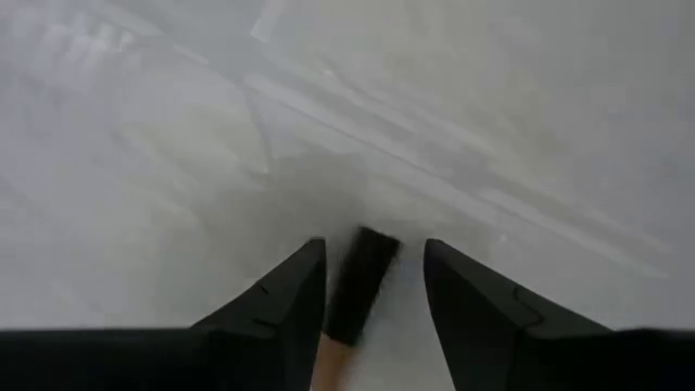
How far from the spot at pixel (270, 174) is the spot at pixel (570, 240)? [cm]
Approx. 10.5 cm
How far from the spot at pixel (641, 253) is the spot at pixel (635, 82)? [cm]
Approx. 6.1 cm
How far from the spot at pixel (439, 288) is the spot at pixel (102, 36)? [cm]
Approx. 12.7 cm
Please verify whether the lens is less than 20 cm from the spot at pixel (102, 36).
Yep
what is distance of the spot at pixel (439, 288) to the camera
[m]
Approx. 0.091 m
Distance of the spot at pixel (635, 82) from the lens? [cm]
Approx. 12.4 cm
